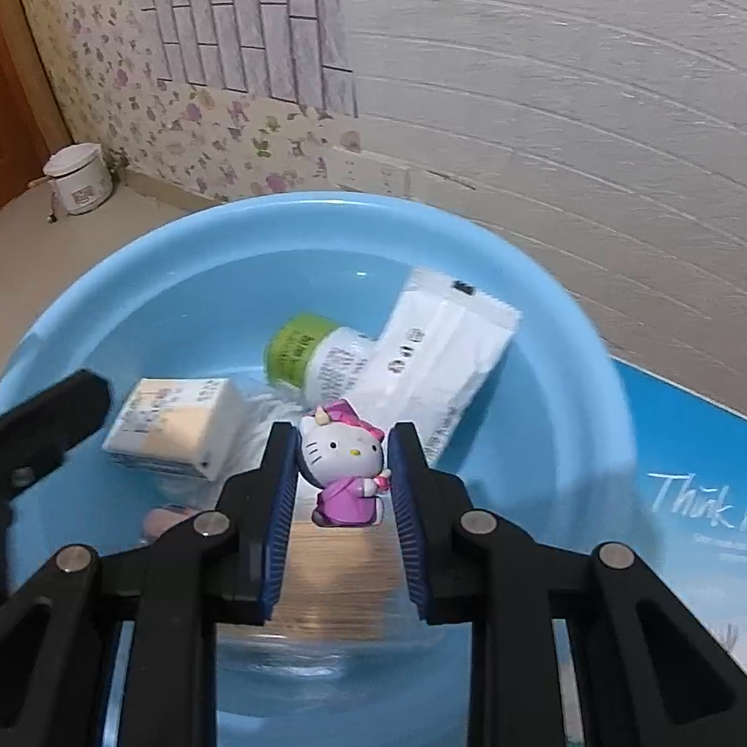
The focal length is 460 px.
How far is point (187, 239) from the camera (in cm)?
23.5
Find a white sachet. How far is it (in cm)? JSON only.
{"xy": [444, 355], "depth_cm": 19.1}
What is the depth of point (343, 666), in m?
0.138
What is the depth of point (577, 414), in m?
0.148
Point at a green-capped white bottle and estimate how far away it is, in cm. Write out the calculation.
Location: (312, 360)
Endpoints: (294, 394), (334, 322)
Apparent span = √((334 − 294)² + (394 − 322)²) = 82 px
True span ≈ 4.2 cm
Depth = focal length × true span / apparent span = 460 × 4.2 / 82 = 23.6 cm
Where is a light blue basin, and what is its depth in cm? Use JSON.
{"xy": [98, 325], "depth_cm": 21.1}
